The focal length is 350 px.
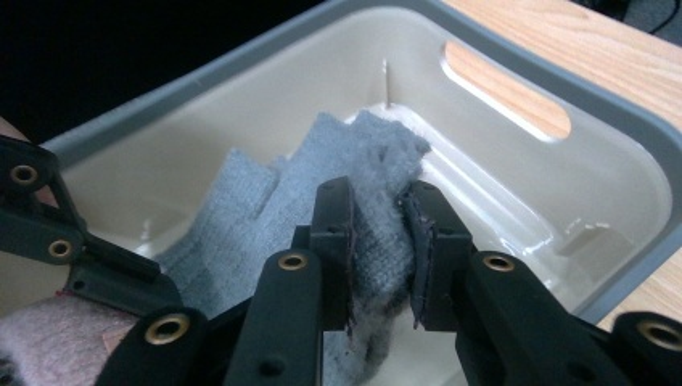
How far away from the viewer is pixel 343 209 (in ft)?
0.274

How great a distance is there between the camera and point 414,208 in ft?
0.283

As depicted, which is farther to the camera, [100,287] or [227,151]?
[227,151]

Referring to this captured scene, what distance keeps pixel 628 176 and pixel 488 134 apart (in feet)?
0.248

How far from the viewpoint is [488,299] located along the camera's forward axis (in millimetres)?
61

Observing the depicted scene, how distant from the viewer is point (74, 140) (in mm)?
171

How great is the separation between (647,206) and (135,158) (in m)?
0.239

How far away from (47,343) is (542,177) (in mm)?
213

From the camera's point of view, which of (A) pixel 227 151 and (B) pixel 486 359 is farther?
(A) pixel 227 151

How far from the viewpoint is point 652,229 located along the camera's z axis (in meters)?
0.124

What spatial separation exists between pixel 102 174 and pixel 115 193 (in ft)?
0.051

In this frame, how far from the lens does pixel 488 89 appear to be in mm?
198

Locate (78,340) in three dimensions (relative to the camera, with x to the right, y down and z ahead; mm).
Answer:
(-64, 36, 85)

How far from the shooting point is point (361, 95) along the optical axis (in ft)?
0.847

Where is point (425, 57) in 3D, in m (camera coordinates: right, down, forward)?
(0.052, -0.083, 0.215)

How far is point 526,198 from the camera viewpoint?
20.8 centimetres

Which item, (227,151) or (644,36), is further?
(644,36)

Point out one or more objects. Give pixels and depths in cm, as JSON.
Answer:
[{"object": "open tub", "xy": [612, 169], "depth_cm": 15.0}]
